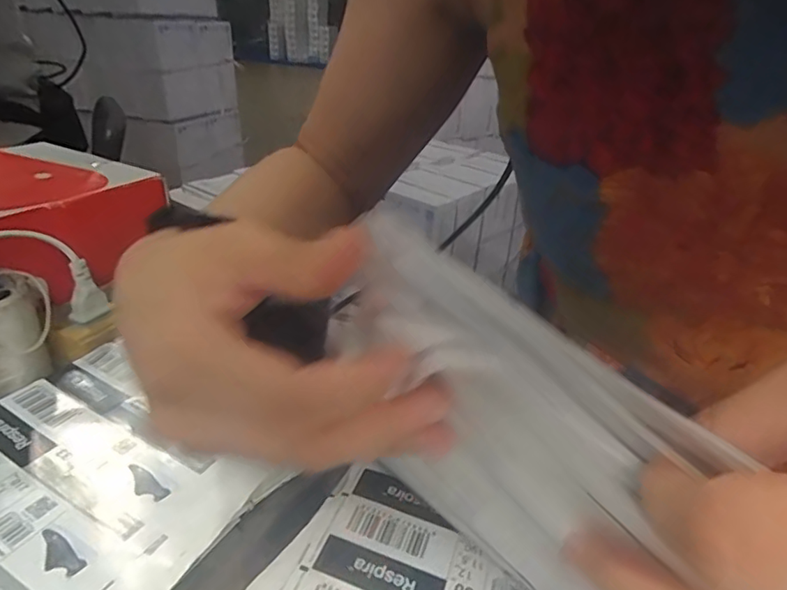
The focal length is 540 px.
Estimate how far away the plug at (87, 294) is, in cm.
34.7
